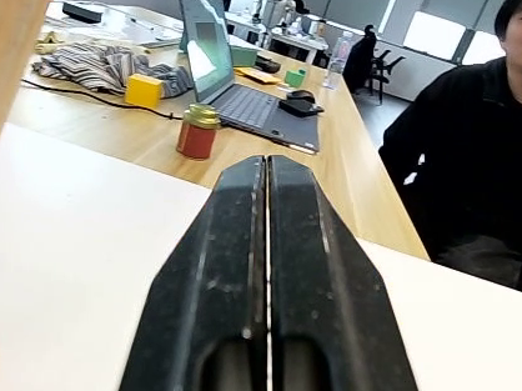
What gripper opening do I need for the jar at (x=201, y=120)? 0.048m.
Sanity check: how long is the jar at (x=201, y=120) really? 0.078m.
how far away is the jar at (x=201, y=120) from the camera in this shot 0.538m.
